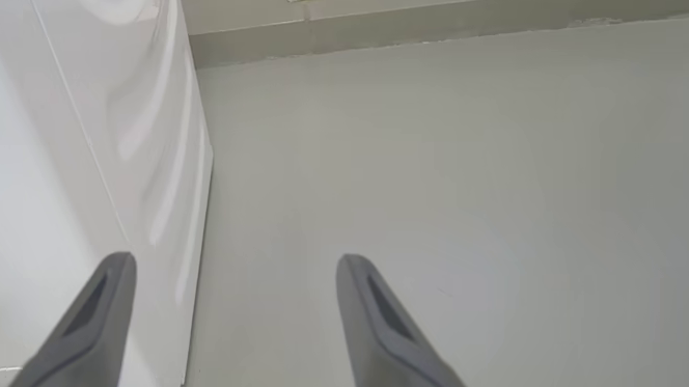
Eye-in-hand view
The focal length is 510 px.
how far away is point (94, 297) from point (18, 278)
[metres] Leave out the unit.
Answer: 0.268
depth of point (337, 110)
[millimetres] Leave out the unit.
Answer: 907
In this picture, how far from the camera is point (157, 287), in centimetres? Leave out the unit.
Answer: 42.3
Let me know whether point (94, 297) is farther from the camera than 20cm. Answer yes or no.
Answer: No
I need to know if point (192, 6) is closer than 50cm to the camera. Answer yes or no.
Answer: No
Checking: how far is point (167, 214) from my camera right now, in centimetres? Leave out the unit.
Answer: 47.5
